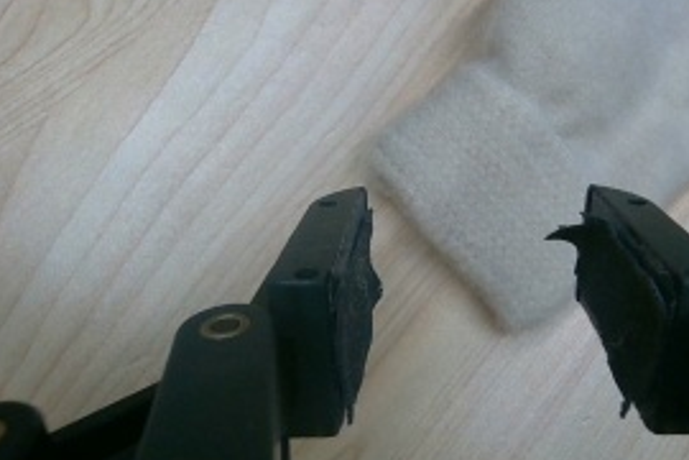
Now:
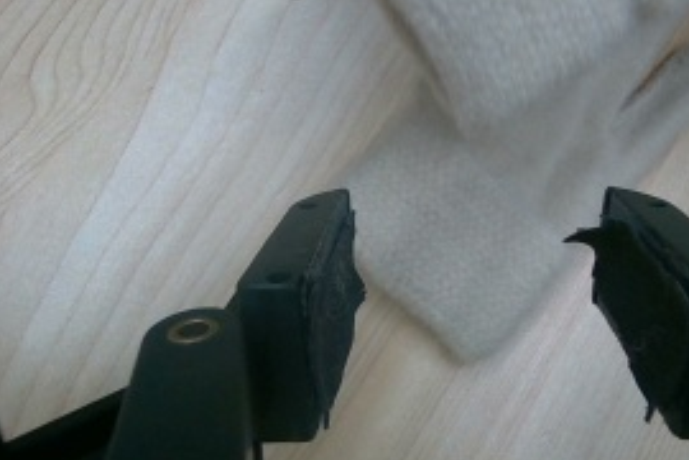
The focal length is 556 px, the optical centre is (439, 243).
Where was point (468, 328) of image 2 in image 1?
[518, 292]
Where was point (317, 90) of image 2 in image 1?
[380, 31]
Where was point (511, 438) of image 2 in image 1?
[550, 418]
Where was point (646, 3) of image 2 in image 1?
moved
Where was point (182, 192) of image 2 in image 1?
[230, 119]
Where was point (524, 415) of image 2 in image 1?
[566, 395]
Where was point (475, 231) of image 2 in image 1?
[537, 190]
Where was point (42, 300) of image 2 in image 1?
[74, 213]
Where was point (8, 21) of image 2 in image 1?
out of view
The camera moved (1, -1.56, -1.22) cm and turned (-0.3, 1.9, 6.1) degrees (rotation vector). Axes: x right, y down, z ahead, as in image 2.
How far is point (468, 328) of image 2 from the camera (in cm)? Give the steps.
Match in image 1: (518, 292)
Lens distortion: small
Without the rotation = (518, 292) rotated by (0.3, -1.9, -6.1) degrees = (504, 281)
Shift in y = 281 - 328 = -47 px
Pixels from centre = 281 - 243 = 38 px
Depth = (focal length · move down - pixels from centre · move ahead) / shift = (556 · (-1.56) - 38 · (-1.22)) / (-47) = (-867.36 - (-46.36)) / (-47) = -821 / (-47) = 17.5 cm
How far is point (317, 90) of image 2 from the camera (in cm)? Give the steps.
Match in image 1: (380, 31)
Lens distortion: small
Without the rotation = (380, 31) rotated by (0.3, -1.9, -6.1) degrees = (339, 35)
Shift in y = 35 - 90 = -55 px
Pixels from centre = 35 - 243 = -208 px
Depth = (focal length · move down - pixels from centre · move ahead) / shift = (556 · (-1.56) - (-208) · (-1.22)) / (-55) = (-867.36 - 253.76) / (-55) = -1121.12 / (-55) = 20.4 cm
